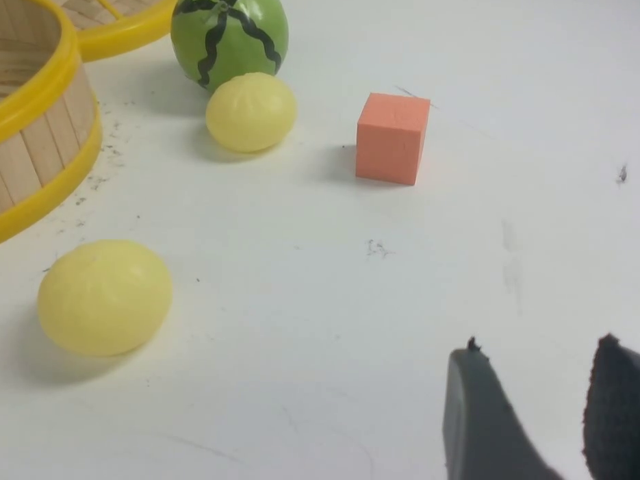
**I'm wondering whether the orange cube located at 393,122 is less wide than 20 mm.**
No

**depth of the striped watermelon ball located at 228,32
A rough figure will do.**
37 cm

